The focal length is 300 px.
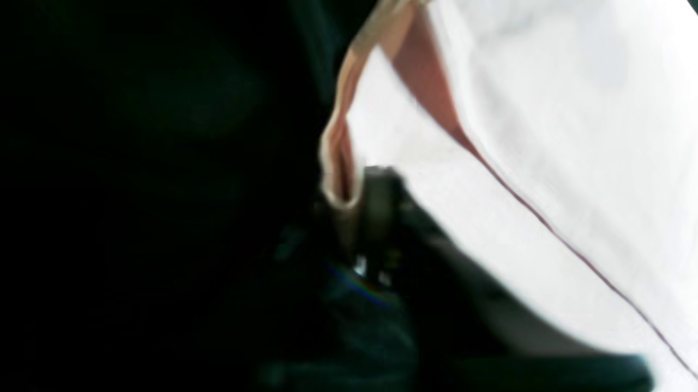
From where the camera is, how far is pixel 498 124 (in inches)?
6.50

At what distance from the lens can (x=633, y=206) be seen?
0.196 meters

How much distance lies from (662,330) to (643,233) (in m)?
0.071

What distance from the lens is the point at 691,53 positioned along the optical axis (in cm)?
20.9

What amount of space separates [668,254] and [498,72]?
186 millimetres

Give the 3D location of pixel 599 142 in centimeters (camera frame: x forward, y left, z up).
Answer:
(18.6, -15.5, 3.6)

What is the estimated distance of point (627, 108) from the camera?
0.630 ft

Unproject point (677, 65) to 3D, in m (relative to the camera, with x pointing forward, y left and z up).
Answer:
(0.205, -0.229, 0.095)

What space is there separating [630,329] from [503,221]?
0.125 meters

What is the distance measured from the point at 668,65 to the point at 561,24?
0.335 feet

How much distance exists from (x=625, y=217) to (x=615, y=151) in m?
0.045

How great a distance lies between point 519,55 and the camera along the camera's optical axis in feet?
0.542

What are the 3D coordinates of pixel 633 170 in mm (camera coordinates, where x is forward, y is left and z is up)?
(195, -186, 19)

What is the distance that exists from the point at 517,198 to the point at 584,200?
0.171ft

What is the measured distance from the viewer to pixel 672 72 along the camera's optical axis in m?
0.203

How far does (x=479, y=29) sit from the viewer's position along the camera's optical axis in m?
0.154

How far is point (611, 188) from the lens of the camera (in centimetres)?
19.0

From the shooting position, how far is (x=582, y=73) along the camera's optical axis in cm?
18.0
